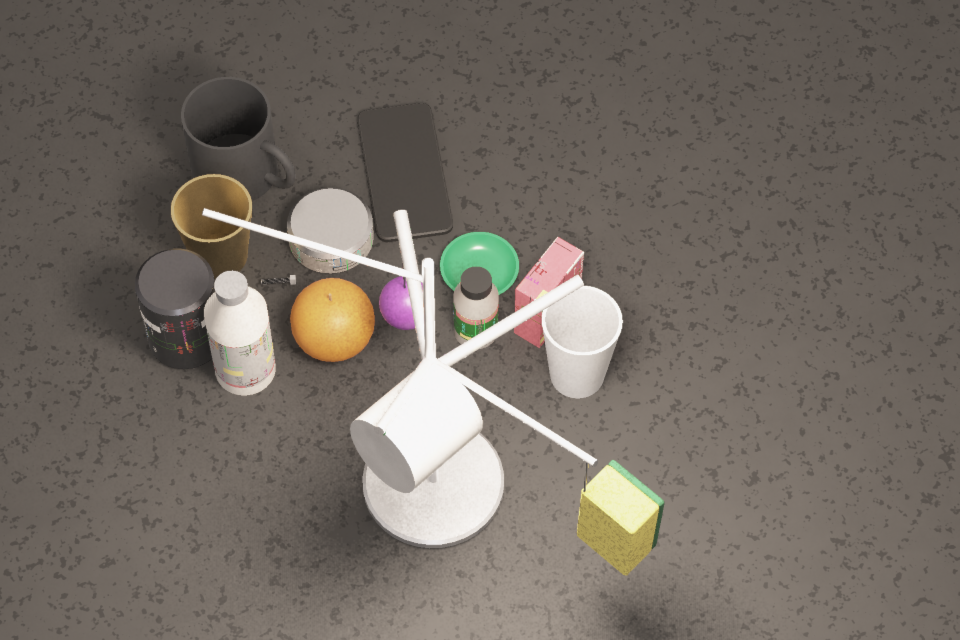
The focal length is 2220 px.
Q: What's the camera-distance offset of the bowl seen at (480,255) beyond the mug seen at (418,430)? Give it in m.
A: 0.38 m
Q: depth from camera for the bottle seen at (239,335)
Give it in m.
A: 2.05 m
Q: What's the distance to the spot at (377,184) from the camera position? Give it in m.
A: 2.26 m
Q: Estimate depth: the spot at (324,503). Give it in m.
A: 2.09 m
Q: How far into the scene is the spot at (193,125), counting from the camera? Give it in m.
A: 2.24 m
